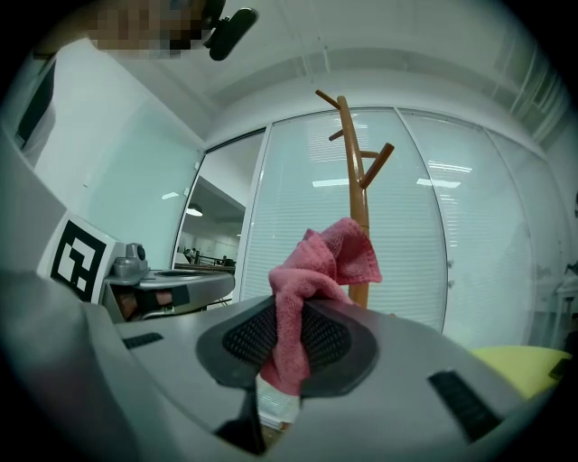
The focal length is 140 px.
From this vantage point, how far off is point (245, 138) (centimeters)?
112.6 centimeters
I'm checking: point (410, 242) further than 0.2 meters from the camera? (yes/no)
Yes
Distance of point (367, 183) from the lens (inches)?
8.4 inches
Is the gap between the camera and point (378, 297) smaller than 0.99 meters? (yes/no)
Yes
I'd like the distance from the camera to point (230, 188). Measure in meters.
2.049 meters
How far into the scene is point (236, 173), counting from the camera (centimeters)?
212.0 centimeters
